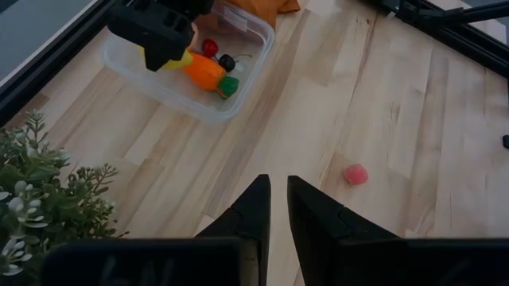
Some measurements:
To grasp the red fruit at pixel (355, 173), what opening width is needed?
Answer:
approx. 2.9 centimeters
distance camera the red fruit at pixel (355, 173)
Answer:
approx. 37.0 centimeters
